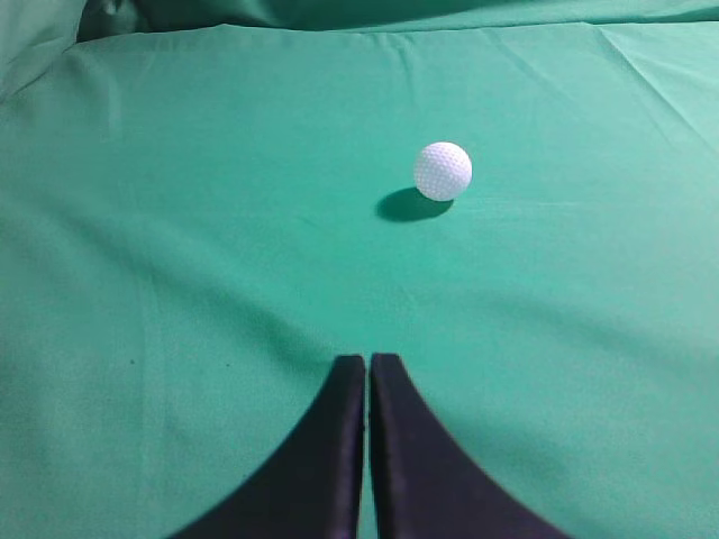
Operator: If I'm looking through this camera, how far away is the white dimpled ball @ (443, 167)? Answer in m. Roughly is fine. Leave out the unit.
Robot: 0.33
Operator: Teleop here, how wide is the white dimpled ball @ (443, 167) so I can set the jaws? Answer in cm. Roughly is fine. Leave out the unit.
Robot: 3
